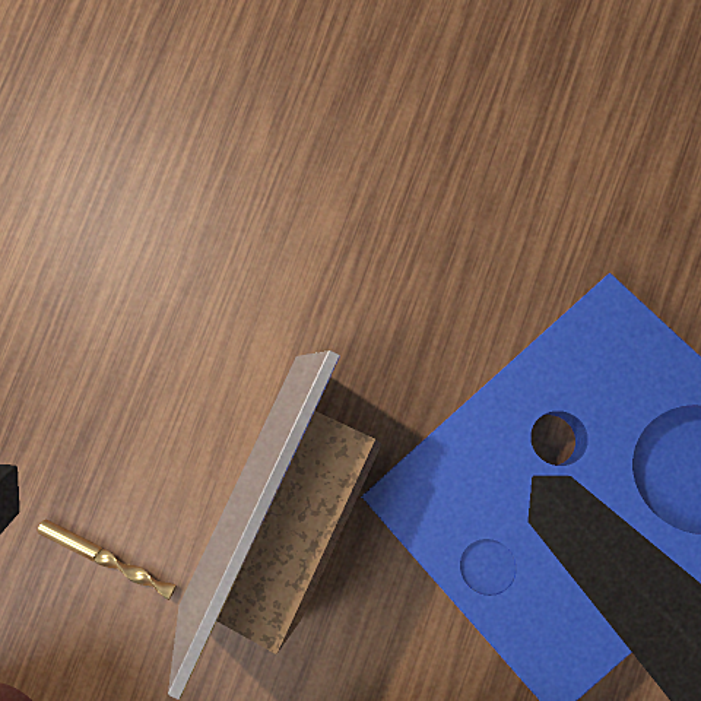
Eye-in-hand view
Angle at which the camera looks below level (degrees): 80 deg
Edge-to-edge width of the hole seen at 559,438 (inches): 0.9 inches
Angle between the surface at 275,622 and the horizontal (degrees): 0 deg
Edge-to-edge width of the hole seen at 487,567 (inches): 0.9 inches
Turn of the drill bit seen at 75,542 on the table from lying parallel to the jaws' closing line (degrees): 22 deg
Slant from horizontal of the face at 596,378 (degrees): 0 deg
